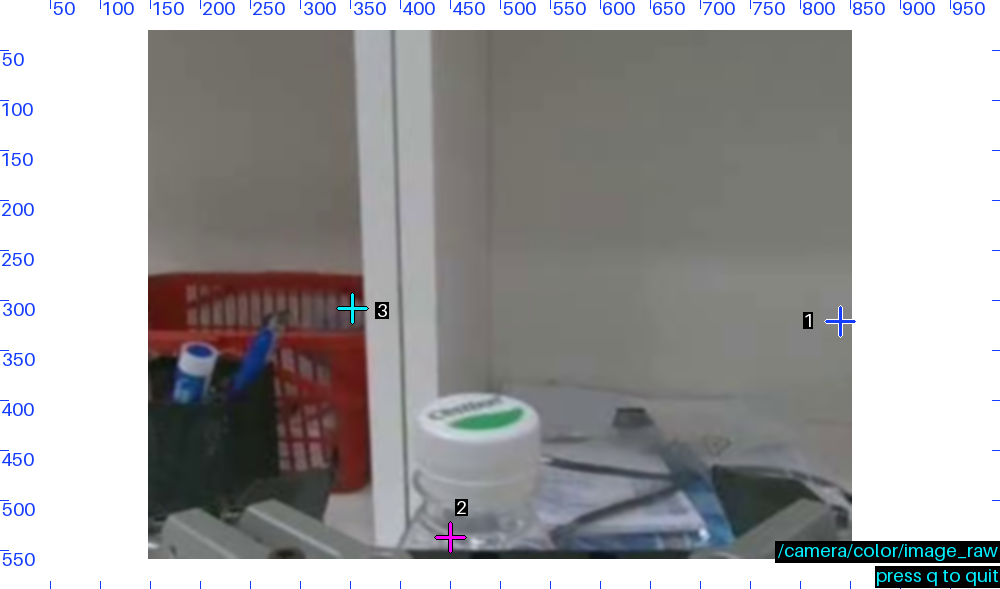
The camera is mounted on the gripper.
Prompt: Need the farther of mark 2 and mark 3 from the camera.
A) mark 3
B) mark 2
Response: A

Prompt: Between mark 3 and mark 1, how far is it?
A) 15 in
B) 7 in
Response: A

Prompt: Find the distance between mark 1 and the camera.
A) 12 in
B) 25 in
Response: B

